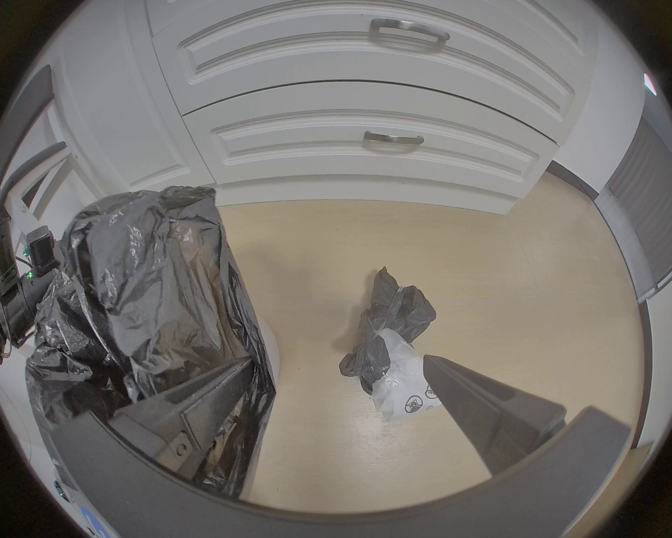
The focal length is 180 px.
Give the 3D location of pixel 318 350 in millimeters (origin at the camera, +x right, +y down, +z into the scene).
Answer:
(-28, 129, 276)

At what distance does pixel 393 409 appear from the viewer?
173 mm

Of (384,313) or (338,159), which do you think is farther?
(338,159)

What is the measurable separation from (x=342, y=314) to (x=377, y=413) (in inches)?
6.62

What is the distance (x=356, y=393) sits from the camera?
24.1 centimetres

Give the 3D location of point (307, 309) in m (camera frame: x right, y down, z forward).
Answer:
(-0.050, 0.070, 0.310)

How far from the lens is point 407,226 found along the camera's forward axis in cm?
38.9

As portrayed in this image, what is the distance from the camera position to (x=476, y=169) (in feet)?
0.984

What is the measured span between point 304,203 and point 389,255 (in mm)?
242

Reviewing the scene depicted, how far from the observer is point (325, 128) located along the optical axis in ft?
0.880

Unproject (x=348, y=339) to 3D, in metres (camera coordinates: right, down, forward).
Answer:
(0.020, 0.113, 0.282)

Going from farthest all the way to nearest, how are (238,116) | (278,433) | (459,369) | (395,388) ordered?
(238,116) > (278,433) > (395,388) > (459,369)

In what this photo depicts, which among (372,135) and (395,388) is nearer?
(395,388)

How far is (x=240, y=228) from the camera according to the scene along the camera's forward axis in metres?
0.405

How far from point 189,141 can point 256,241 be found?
0.268 meters

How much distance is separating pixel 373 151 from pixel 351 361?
0.354 meters

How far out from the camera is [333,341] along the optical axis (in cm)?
28.2

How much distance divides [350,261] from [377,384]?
22.3 centimetres

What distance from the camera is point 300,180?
381 millimetres

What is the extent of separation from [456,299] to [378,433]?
0.268 meters

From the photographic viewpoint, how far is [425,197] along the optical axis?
399mm

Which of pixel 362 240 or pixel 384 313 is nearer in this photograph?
pixel 384 313

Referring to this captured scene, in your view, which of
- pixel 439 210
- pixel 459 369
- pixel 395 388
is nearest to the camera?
pixel 459 369
